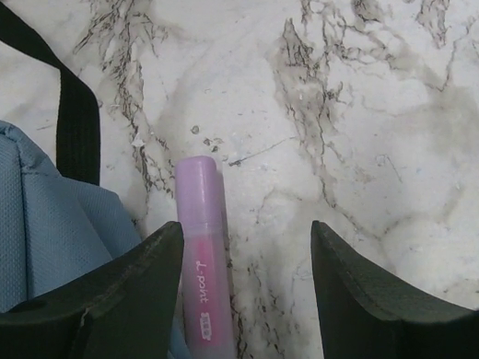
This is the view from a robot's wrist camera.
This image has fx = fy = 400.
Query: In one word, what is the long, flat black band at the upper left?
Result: Strap
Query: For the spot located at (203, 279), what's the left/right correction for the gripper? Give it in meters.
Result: 0.024 m to the left
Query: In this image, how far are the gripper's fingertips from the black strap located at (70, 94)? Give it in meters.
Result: 0.191 m
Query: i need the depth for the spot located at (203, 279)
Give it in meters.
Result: 0.201 m
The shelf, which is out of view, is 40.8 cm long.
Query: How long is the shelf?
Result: The shelf is 40.8 cm long.
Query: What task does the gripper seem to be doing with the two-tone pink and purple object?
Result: Reaching to pick it up
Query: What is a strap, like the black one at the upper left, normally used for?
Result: Carrying or fastening something
